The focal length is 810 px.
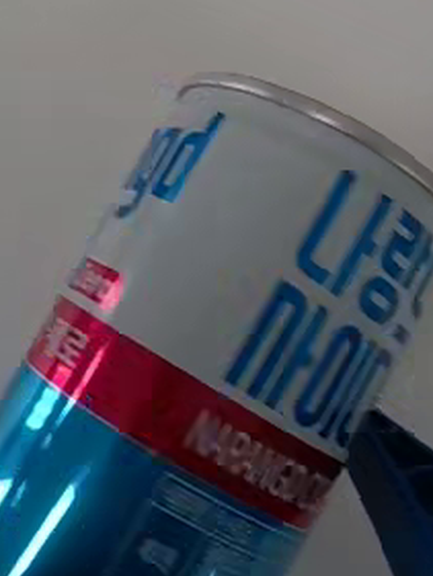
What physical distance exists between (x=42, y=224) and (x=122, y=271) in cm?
5.8

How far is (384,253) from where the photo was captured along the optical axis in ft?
0.369

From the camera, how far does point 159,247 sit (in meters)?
0.115

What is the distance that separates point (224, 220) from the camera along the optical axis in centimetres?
11.2

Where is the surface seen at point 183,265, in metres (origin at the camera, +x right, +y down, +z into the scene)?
(-0.005, -0.003, 0.112)

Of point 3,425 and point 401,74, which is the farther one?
point 401,74

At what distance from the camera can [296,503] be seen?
0.378ft

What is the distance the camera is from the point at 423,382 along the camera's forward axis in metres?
0.159

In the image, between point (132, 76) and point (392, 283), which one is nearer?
point (392, 283)

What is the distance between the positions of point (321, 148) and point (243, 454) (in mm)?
42

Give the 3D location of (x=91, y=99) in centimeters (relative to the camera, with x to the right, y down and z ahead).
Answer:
(-2.7, -4.1, 17.2)

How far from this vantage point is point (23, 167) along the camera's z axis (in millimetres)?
171

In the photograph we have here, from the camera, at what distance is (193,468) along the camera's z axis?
10.8cm

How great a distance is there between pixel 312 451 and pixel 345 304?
0.068 feet

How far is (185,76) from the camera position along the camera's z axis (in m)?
0.171

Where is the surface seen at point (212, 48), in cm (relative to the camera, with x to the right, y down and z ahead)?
(-0.1, -5.2, 17.2)

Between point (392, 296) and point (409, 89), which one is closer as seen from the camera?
point (392, 296)

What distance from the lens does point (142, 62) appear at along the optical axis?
0.566ft

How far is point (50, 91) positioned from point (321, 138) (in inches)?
3.25

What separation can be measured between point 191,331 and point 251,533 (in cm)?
2.8
